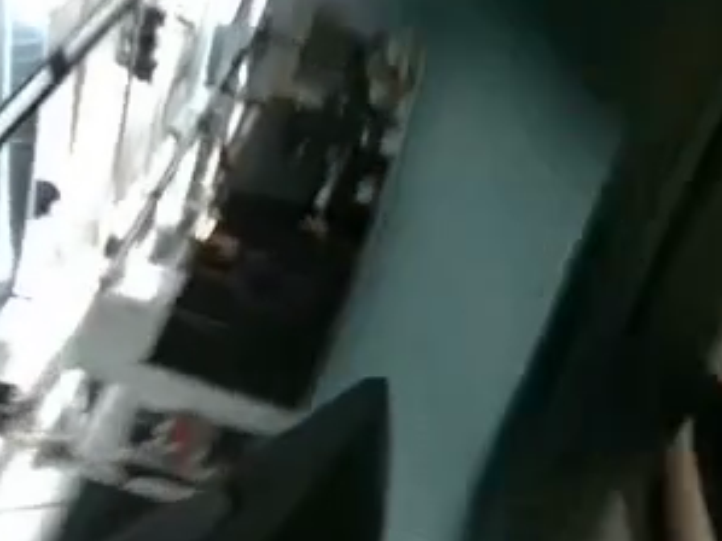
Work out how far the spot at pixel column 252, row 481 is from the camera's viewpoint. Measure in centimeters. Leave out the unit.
7.7

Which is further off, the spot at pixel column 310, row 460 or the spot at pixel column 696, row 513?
spot at pixel column 696, row 513

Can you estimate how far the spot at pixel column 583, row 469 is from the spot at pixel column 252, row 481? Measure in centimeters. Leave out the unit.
4.7

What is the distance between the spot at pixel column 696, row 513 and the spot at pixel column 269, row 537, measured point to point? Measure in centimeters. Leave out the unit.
44.7

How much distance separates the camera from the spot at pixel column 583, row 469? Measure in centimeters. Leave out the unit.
10.2

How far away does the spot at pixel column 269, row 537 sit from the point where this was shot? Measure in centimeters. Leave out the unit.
6.6

